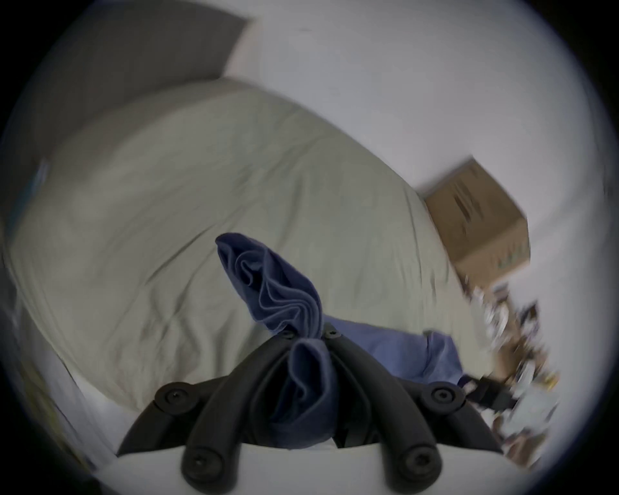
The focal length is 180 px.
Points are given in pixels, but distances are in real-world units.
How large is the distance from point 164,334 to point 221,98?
75.3 centimetres

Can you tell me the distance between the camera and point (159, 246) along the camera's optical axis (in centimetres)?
19.3

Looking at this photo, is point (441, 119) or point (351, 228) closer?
point (351, 228)

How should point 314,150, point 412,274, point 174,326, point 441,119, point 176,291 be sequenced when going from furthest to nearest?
point 441,119 → point 314,150 → point 412,274 → point 176,291 → point 174,326

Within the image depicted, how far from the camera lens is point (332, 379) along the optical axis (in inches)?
2.61

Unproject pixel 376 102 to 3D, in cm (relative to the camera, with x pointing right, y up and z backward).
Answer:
(35.1, 77.2, -73.1)

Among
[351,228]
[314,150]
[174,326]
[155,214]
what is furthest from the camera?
[314,150]

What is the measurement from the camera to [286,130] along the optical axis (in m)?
0.553

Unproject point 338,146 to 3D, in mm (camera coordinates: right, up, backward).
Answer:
(126, 451, -724)

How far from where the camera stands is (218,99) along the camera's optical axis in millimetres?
470

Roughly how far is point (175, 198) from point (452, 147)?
136.4cm

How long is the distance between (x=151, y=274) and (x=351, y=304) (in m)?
0.313

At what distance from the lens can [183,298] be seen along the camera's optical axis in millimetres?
183

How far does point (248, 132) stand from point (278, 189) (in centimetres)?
23.5

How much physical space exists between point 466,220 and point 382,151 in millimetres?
629

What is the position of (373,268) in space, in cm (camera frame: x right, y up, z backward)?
(14.3, -4.5, -39.4)

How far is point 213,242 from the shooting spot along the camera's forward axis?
24.0 cm

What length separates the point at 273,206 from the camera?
334 mm

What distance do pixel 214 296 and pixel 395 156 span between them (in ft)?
3.834

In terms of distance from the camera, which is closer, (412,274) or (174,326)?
(174,326)

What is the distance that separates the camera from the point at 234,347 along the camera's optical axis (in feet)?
0.611

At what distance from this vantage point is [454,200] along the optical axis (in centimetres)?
86.1

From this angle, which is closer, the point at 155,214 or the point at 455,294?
the point at 155,214
